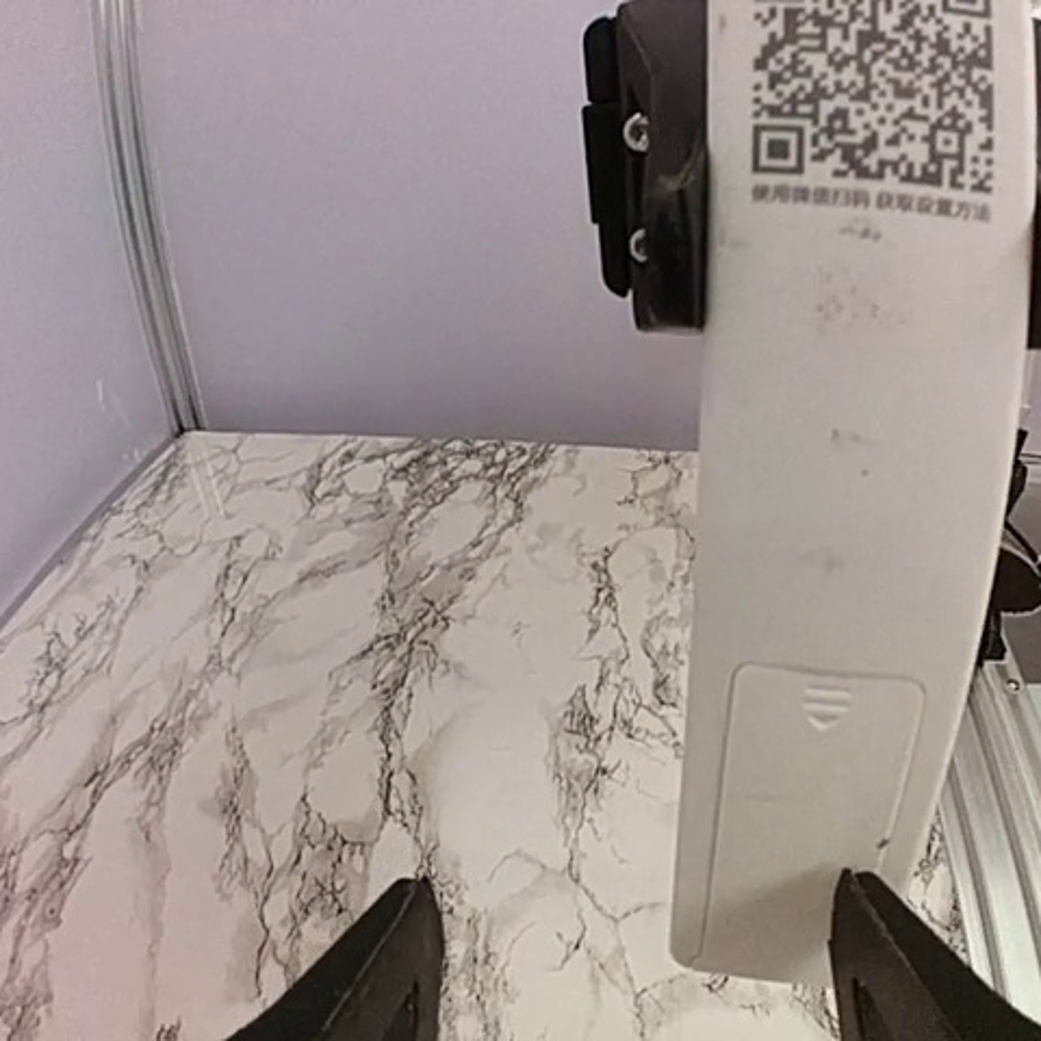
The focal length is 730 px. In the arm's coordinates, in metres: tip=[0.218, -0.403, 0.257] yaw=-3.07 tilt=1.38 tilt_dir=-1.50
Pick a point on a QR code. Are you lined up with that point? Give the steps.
QR code: at (870, 87)
Spot straight below the gripper: below the picture
Gap right in the picture: about 0.023 m
Gap up in the picture: about 0.032 m
Picture right, in the arm's axes = (cos(yaw), sin(yaw)) = (cos(-3.07), sin(-3.07)) = (-0.997, -0.072)
Picture up, in the arm's axes = (-sin(yaw), cos(yaw)) = (0.072, -0.997)
Move = gap right * picture right + gap up * picture up = 0.023 * (-0.997, -0.072) + 0.032 * (0.072, -0.997) = (-0.021, -0.034) m
Target = tip + move = (0.218, -0.403) + (-0.021, -0.034) = (0.197, -0.437) m
Distance to move = sqrt((-0.021)^2 + (-0.034)^2) = 0.040 m
Lined up (within 0.02 m)? 0.040 >= 0.02, so no
